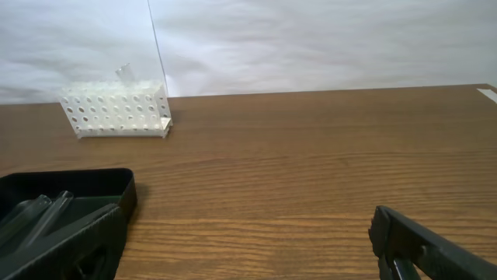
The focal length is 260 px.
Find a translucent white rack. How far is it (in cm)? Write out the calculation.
Position in the image: (111, 108)
Edge pixels: (64, 109), (168, 108)
Span in pixels = sqrt((168 - 64)**2 + (109 - 108)**2) = 104 px
Physical span ~ 18.7 cm
Distance from the camera = focal length * physical span / span in pixels = 260 * 18.7 / 104 = 46.8 cm
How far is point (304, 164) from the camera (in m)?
0.39
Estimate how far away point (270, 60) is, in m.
0.59
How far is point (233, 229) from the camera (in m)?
0.29
